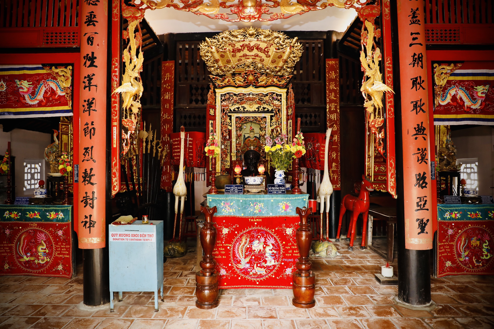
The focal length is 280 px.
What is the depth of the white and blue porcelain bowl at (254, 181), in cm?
373.4
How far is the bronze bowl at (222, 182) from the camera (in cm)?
478.9
